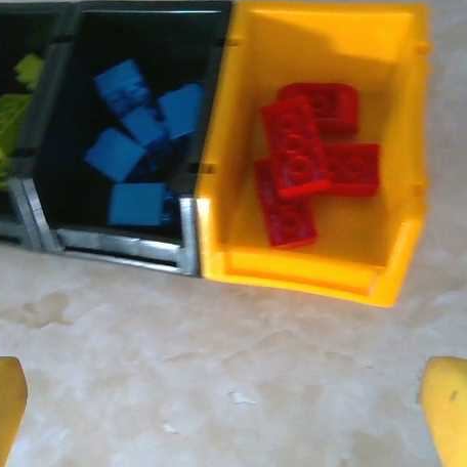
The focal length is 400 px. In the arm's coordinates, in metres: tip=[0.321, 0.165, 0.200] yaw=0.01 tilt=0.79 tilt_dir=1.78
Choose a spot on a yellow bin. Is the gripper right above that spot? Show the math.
Yellow bin: at (325, 22)
Going straight down, the gripper lands at: (278, 364)
Gap right in the picture ~ 0.045 m
Gap up in the picture ~ 0.211 m
Picture right, in the arm's axes = (cos(yaw), sin(yaw)) = (cos(0.01), sin(0.01)) = (1.000, 0.010)
Picture up, in the arm's axes = (-sin(yaw), cos(yaw)) = (-0.010, 1.000)
Move = gap right * picture right + gap up * picture up = 0.045 * (1.000, 0.010) + 0.211 * (-0.010, 1.000) = (0.043, 0.211) m
Target = tip + move = (0.321, 0.165) + (0.043, 0.211) = (0.364, 0.376) m
Distance to move = sqrt(0.043**2 + 0.211**2) = 0.215 m
Lined up (within 0.02 m)? 0.215 >= 0.02, so no
